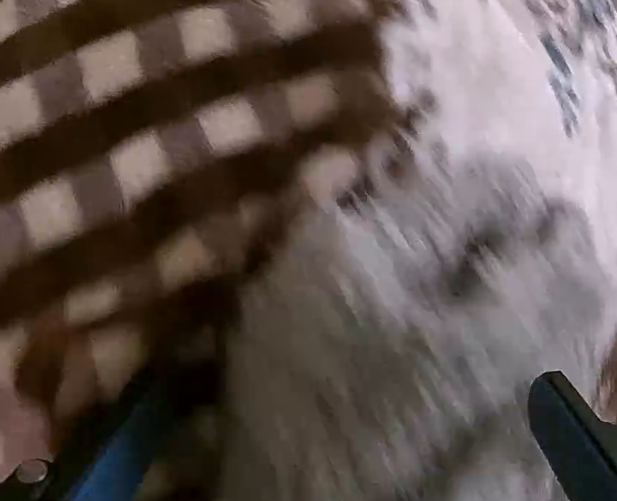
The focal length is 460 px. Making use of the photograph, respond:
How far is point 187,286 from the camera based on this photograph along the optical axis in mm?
121

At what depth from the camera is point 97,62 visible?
0.10m

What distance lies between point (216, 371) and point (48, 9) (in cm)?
11.2

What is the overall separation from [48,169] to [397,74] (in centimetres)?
11.8

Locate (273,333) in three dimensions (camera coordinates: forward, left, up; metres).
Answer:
(0.126, 0.010, -0.023)

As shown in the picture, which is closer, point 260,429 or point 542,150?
point 260,429

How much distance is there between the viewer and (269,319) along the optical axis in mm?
127

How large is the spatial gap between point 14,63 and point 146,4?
0.04 m

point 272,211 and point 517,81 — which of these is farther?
point 517,81

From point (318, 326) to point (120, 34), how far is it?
96 mm

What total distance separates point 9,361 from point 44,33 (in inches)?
3.30

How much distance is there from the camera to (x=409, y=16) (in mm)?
154

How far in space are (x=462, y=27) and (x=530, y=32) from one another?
6.6cm

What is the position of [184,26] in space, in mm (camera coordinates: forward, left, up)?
(114, 36, 62)

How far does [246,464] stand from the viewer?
0.403ft

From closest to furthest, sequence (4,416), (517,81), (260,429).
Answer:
1. (4,416)
2. (260,429)
3. (517,81)

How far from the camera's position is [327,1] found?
135mm

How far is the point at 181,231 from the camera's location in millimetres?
119

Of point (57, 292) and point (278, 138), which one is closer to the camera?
point (57, 292)

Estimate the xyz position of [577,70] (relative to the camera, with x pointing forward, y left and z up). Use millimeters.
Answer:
(240, -171, 117)

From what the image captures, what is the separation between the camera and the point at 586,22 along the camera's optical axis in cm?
25.5

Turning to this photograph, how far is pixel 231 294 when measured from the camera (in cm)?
12.8

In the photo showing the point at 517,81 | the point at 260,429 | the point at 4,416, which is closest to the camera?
the point at 4,416
